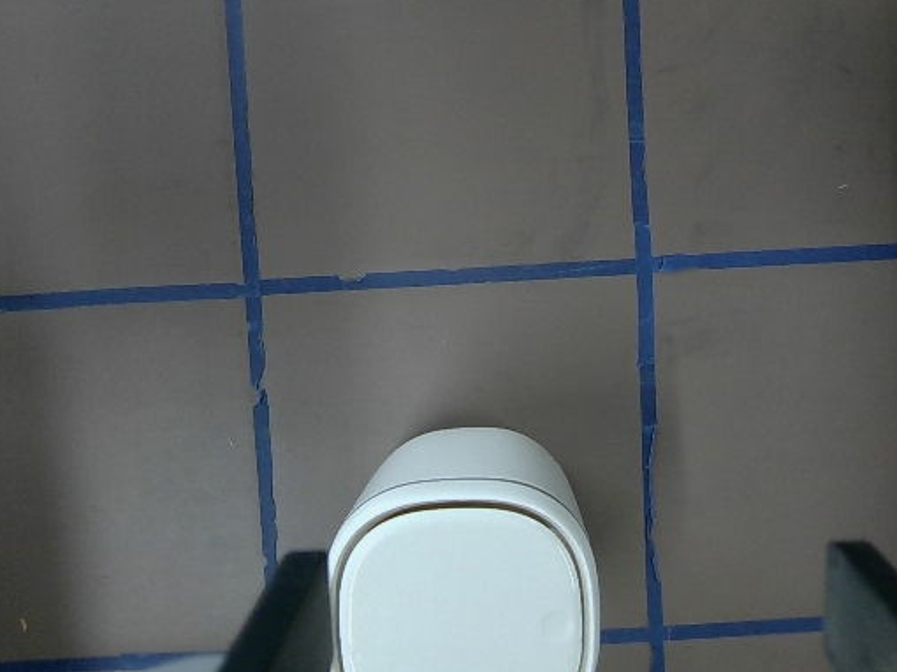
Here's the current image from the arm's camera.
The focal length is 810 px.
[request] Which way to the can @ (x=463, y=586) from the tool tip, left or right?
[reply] My answer: left.
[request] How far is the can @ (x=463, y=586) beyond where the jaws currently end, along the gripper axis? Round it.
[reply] Roughly 21 cm.
